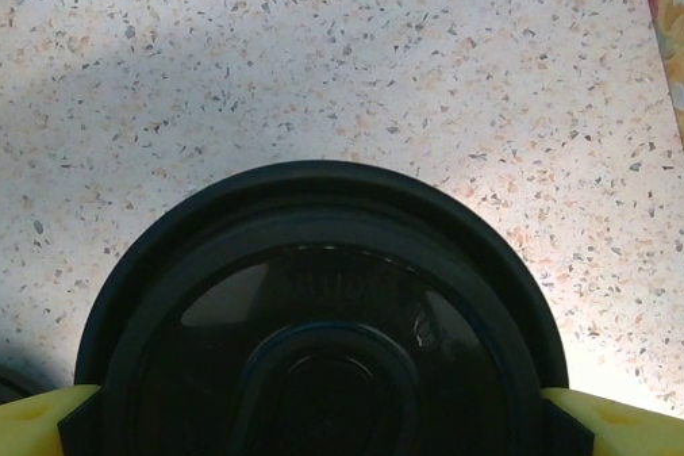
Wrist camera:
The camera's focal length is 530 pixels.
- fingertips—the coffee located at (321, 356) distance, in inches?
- About 0.6 inches straight-line.
